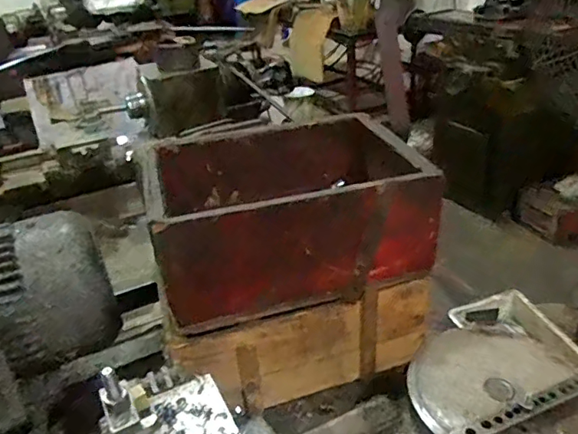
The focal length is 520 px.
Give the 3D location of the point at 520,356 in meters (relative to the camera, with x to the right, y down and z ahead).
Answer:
(0.267, 0.162, 0.600)

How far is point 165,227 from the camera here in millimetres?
553

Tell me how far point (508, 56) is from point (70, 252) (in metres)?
2.067

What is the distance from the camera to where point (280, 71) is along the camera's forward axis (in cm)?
146.0

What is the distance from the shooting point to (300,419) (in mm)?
724

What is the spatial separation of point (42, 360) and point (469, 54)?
2.183m

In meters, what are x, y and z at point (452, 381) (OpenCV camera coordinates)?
(0.182, 0.182, 0.576)

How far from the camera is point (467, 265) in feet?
7.979

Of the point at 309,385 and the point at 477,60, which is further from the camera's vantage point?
the point at 477,60

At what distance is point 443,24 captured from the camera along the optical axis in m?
2.486

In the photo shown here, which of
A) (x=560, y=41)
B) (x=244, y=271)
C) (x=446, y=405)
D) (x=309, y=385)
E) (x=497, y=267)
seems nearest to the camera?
(x=446, y=405)

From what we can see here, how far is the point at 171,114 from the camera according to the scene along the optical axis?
1.435m

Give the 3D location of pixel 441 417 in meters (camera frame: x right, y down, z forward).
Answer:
(0.157, 0.206, 0.533)

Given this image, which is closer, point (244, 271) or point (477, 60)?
point (244, 271)

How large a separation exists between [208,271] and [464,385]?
1.019 ft

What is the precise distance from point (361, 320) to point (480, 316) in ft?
0.884

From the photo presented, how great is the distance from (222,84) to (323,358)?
2.847 ft

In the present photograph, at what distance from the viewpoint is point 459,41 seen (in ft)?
7.579

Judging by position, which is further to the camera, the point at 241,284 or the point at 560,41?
the point at 560,41

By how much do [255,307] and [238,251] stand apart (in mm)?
85

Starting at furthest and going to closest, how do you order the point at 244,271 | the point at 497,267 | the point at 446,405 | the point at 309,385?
the point at 497,267
the point at 309,385
the point at 244,271
the point at 446,405

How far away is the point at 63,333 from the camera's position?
62.5 centimetres

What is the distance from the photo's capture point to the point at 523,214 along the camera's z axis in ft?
8.016
